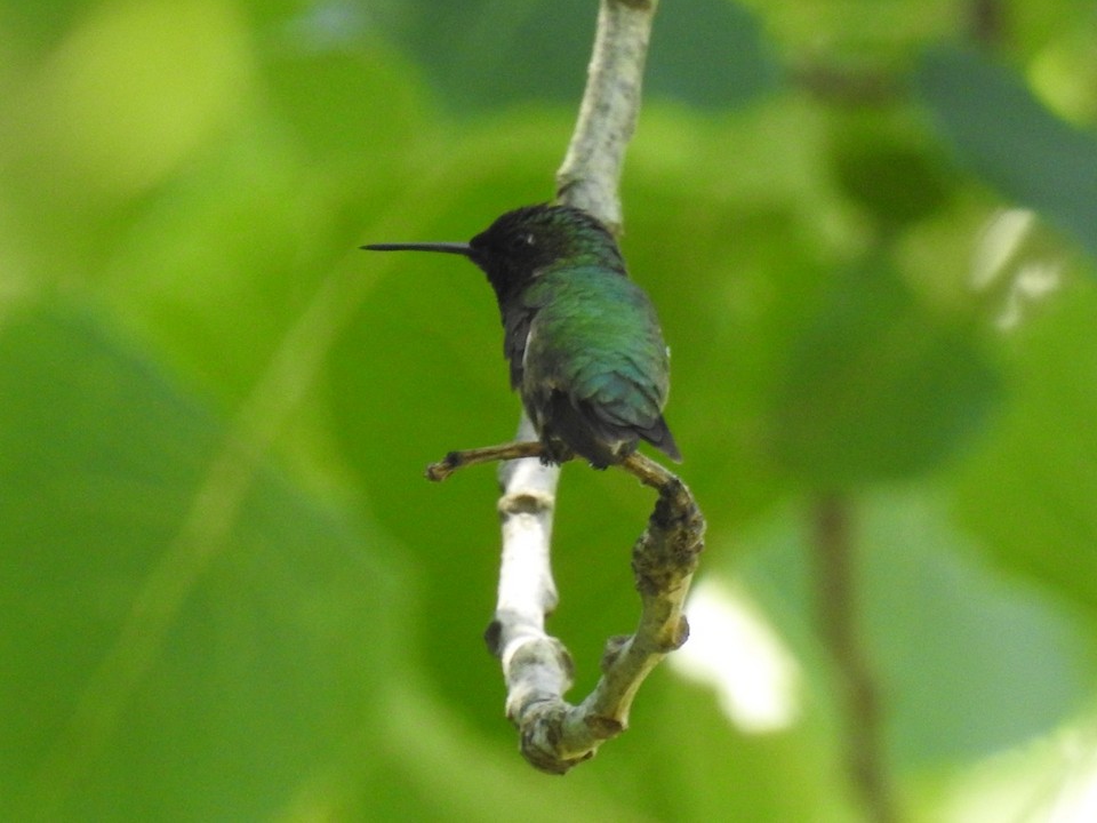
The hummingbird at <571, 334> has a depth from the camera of 39.9 cm.
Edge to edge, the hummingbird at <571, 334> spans 2.2 cm.
